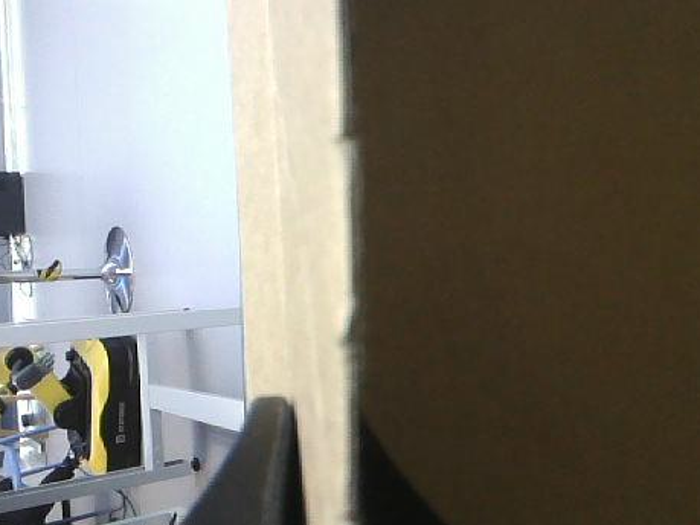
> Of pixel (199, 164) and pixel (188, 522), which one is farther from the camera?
pixel (199, 164)
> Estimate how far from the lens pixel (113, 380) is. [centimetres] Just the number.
200
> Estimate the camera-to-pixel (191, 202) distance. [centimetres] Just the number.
209
